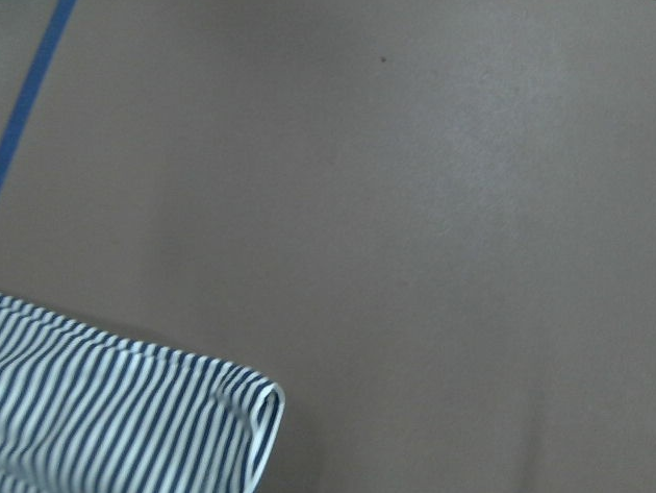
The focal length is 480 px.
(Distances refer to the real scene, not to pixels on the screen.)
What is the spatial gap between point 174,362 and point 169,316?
26 millimetres

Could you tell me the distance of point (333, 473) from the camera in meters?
0.23

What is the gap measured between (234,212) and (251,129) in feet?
0.16

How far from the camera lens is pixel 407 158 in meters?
0.26

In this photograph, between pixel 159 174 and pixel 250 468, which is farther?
pixel 159 174

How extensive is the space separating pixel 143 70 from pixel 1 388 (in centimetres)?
17.9

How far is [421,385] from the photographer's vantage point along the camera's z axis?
239 mm

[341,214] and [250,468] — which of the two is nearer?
[250,468]

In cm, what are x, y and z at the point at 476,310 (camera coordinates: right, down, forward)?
(7.6, 3.3, 24.6)

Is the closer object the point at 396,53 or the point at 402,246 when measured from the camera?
the point at 402,246

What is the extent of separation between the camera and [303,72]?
0.893 ft

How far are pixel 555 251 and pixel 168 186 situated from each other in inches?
8.20

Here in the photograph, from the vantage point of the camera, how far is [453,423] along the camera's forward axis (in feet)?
0.77

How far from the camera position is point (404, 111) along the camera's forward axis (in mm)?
267

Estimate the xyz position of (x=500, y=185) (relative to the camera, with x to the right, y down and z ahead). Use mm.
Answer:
(93, -33, 259)

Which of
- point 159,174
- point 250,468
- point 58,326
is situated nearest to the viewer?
point 250,468

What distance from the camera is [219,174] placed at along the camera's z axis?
261 mm

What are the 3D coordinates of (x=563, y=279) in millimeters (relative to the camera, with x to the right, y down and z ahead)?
(122, 17, 249)

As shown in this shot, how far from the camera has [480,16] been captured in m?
0.28

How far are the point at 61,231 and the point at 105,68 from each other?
96mm

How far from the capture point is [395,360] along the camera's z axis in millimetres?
242

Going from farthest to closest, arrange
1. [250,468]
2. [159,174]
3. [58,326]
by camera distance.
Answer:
[159,174]
[58,326]
[250,468]

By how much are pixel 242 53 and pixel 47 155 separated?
0.397ft
